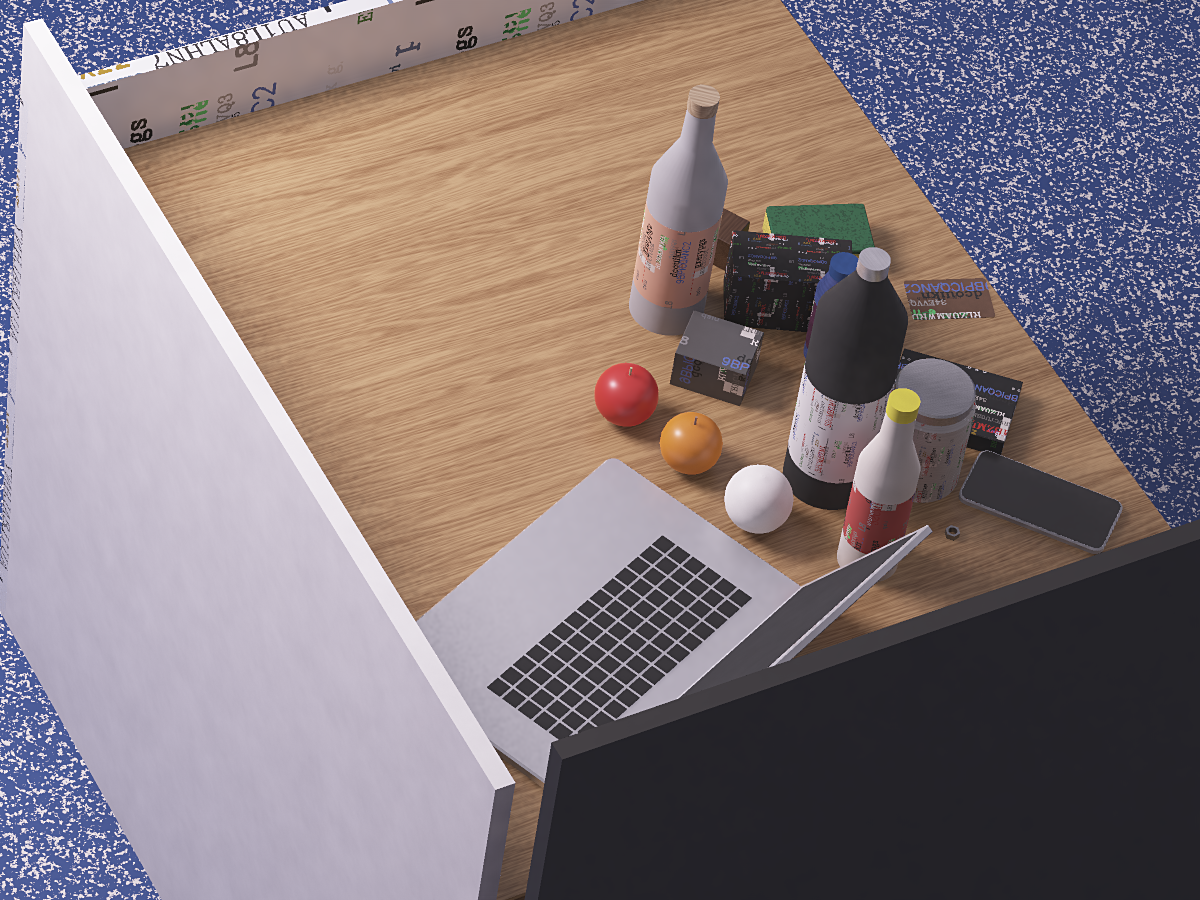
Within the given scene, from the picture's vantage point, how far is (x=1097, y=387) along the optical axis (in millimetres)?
6271

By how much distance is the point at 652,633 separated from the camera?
500.3cm

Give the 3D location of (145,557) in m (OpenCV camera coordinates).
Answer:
(-0.459, 0.109, 5.330)

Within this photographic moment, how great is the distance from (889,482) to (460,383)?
0.475 m

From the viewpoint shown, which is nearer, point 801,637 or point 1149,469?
point 801,637

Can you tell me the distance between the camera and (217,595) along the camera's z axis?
515.9cm

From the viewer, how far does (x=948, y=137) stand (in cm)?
652.2

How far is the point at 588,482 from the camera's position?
16.803 feet

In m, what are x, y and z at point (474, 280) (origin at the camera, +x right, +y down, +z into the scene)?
(-0.126, -0.170, 5.299)

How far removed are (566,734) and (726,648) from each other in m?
0.193

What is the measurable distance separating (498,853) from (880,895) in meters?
0.406

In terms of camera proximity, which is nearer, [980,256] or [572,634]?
[572,634]

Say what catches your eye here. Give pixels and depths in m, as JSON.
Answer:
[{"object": "card", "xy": [949, 299], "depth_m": 5.354}]

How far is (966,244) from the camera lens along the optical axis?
6403 millimetres

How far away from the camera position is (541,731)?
491.1 centimetres

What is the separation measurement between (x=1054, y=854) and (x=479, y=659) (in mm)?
578

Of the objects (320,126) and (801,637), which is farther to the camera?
(320,126)

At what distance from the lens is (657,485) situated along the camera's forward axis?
5145 mm
